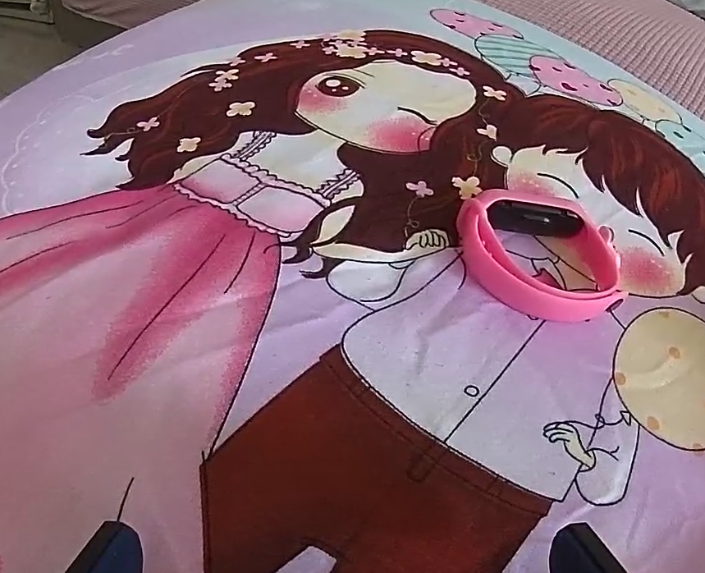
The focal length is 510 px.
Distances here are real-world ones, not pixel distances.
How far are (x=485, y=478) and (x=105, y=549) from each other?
10.1 centimetres

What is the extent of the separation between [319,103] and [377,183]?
0.061 metres

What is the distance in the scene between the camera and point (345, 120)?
223mm

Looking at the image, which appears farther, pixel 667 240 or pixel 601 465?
pixel 667 240

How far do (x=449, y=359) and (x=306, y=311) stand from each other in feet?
0.156

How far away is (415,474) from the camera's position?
13.0cm

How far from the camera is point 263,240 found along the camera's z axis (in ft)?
0.582

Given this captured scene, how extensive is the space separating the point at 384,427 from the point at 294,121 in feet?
0.481

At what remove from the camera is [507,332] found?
0.540ft

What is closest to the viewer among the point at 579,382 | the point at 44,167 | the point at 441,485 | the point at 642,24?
the point at 441,485

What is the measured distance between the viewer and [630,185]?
217 millimetres

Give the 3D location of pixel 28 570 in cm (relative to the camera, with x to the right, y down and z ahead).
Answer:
(-8.9, 7.2, 10.0)

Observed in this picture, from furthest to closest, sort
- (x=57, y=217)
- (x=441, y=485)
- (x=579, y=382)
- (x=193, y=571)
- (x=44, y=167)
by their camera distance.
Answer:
(x=44, y=167), (x=57, y=217), (x=579, y=382), (x=441, y=485), (x=193, y=571)

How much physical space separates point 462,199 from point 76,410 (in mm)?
161

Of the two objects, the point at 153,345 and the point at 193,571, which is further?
the point at 153,345

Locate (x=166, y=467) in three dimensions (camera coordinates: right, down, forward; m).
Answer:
(-0.051, 0.048, 0.124)

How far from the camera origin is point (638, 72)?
1.166 ft

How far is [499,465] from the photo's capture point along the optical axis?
13.3cm

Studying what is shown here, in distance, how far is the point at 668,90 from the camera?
1.131 ft

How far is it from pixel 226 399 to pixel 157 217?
84mm

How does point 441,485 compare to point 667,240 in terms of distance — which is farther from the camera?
point 667,240

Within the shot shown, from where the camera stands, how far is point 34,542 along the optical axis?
0.105 metres

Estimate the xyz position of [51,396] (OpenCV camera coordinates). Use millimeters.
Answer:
(-92, 30, 131)
